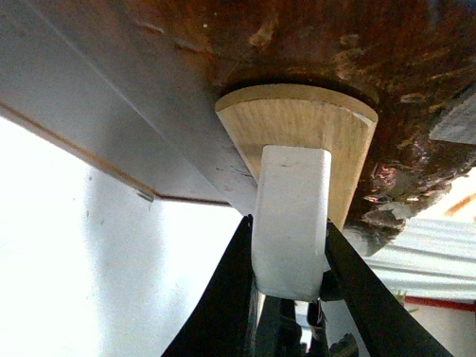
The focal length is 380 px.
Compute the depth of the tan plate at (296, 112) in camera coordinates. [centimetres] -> 6.5 centimetres
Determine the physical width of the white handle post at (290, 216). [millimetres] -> 14 millimetres
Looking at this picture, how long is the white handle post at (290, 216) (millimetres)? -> 31 millimetres
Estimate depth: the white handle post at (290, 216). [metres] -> 0.072 metres
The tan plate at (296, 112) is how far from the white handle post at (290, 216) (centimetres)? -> 2.0 centimetres
